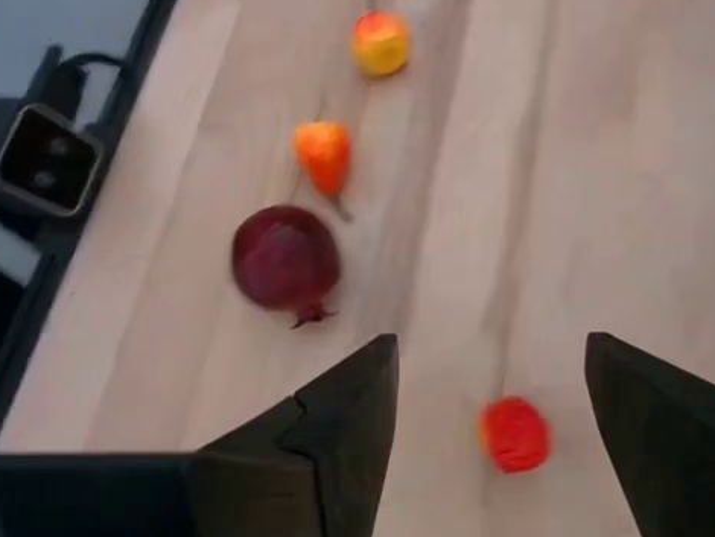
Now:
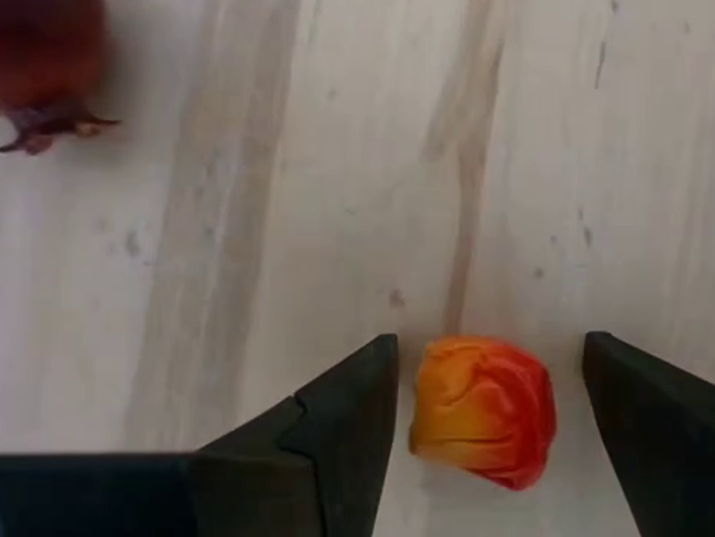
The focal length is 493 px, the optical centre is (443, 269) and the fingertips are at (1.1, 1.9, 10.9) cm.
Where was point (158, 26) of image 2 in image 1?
[354, 270]
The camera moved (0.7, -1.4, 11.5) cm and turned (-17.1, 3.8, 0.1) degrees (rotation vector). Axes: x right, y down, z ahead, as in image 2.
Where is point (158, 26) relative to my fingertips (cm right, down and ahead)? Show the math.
Same point in image 1: (354, 270)
Lens distortion: small
Corrected for the turn = (354, 270) rotated by (17.1, -3.8, -0.1) degrees = (314, 117)
Disparity in x = 314 - 158 = 156 px
Pixels from centre = 314 - 443 = -129 px
Depth = (focal length * move right - pixels from centre * move ahead) / disparity = (493 * 0.7 - (-129) * 11.5) / 156 = (345.1 - (-1483.5)) / 156 = 1828.6 / 156 = 11.7 cm
Right of the camera = (x - centre x) * depth / focal length = (158 - 443) * 11.7 / 493 = -6.8 cm
Down from the camera = (y - centre y) * depth / focal length = (26 - 269) * 11.7 / 493 = -5.8 cm
From the fingertips = (right, down, depth) - fingertips = (-6.8, -5.8, 11.7) - (1.1, 1.9, 10.9) = (-7.9, -7.7, 0.8) cm
Between the fingers? no
